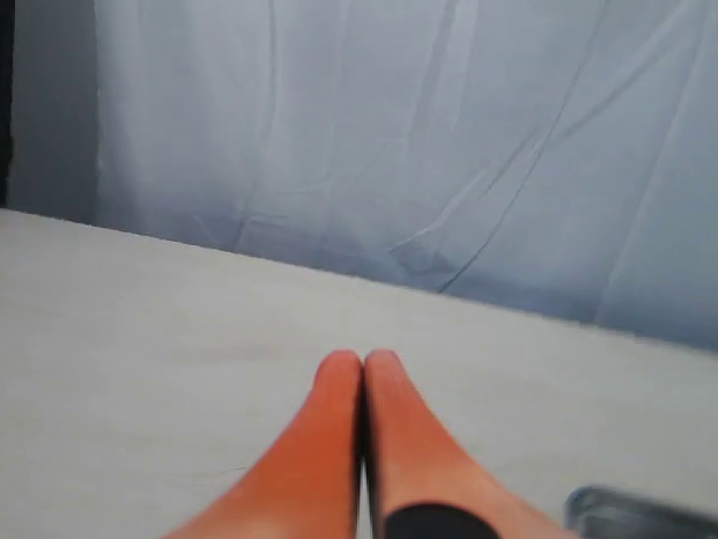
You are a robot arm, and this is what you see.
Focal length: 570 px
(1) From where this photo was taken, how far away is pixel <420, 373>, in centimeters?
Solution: Pixel <420, 373> sits about 55.6 cm away.
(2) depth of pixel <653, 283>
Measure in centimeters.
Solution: 78.9 cm.
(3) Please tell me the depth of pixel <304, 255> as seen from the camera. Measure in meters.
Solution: Depth: 0.776 m.
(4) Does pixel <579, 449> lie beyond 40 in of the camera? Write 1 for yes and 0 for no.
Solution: 0
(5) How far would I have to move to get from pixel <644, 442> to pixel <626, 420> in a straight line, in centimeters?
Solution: Looks like 2.9 cm.
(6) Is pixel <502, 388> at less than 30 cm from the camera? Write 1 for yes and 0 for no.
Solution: 0
